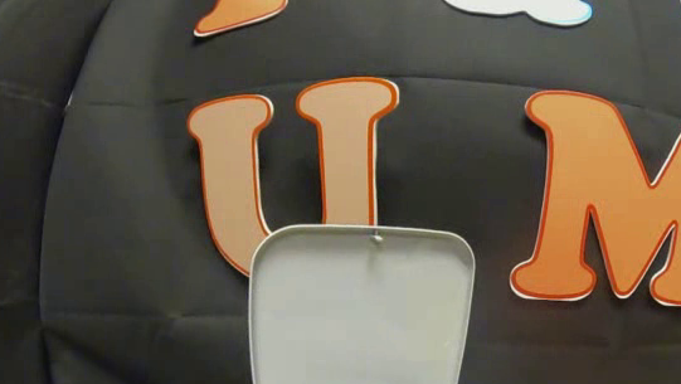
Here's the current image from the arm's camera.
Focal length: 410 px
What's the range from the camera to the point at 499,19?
0.527 meters
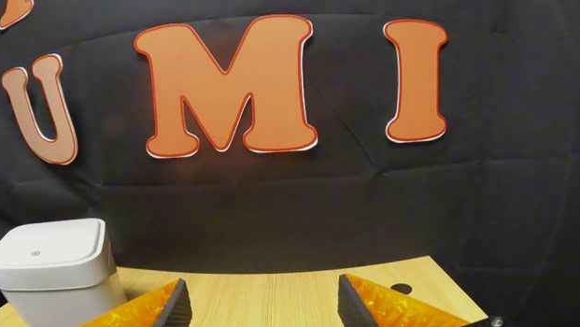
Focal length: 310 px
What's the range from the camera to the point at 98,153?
0.610 meters
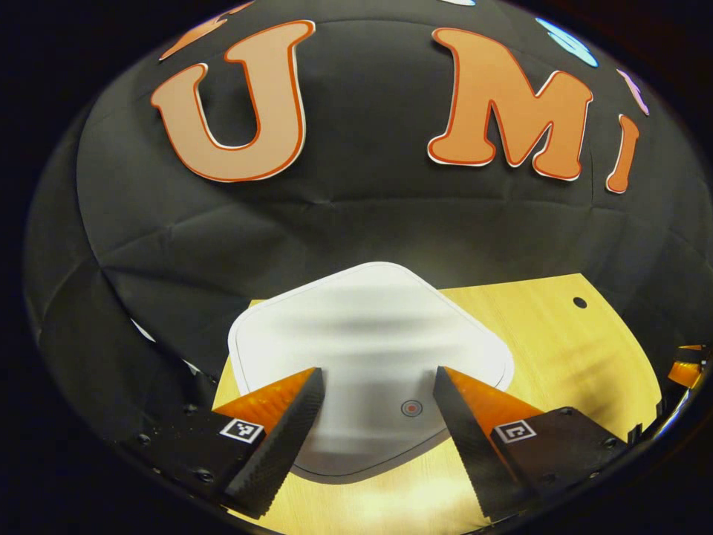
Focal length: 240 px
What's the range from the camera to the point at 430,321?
0.205 meters
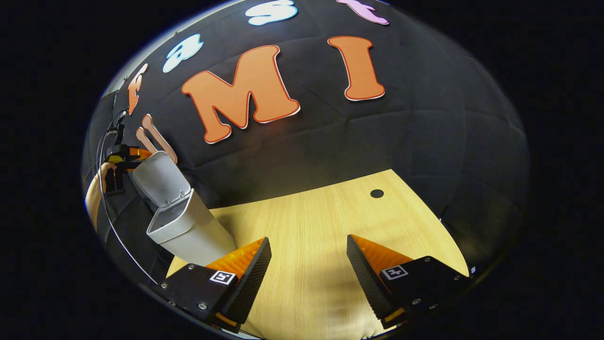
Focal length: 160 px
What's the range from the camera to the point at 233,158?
0.542 meters
